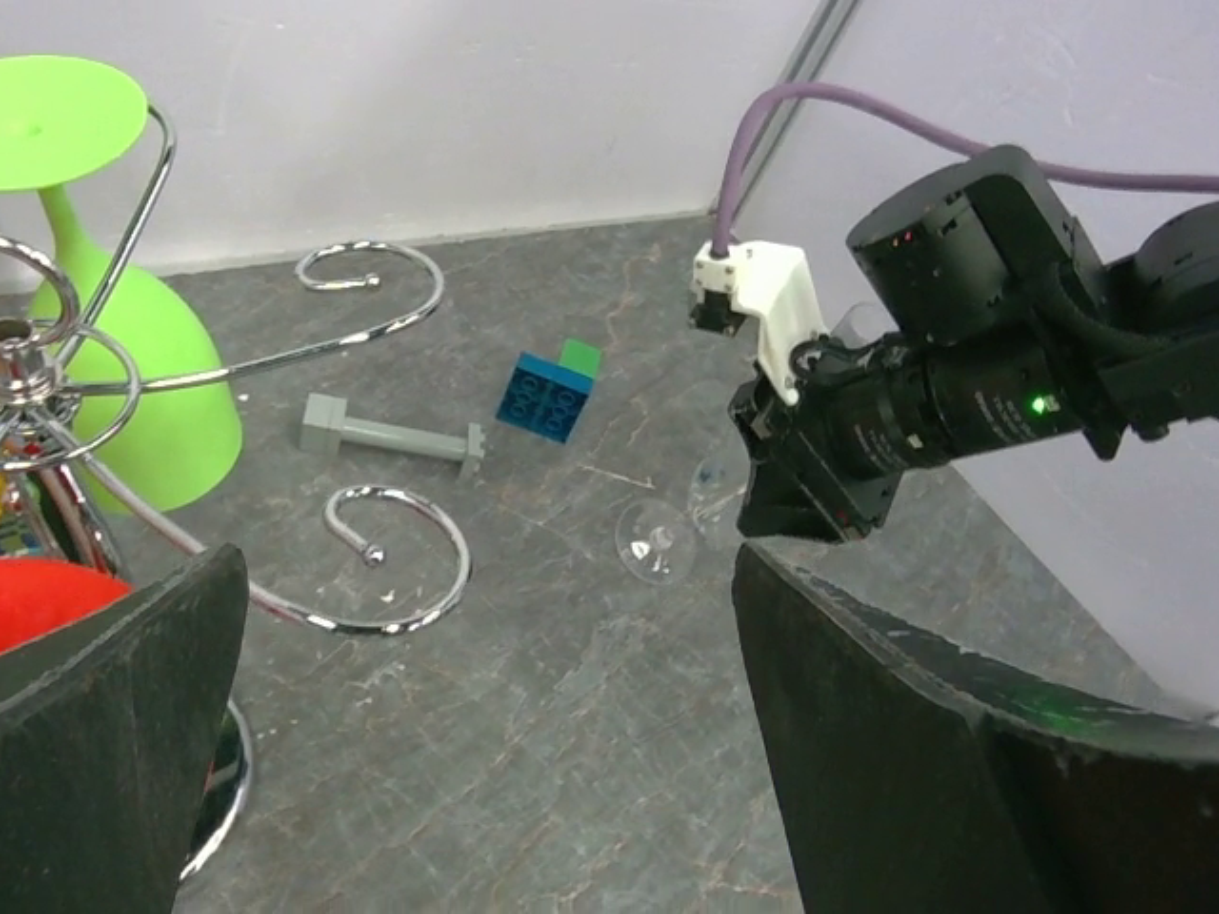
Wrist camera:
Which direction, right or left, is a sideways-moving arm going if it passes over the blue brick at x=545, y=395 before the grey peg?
left

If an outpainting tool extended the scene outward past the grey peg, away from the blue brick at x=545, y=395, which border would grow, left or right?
left

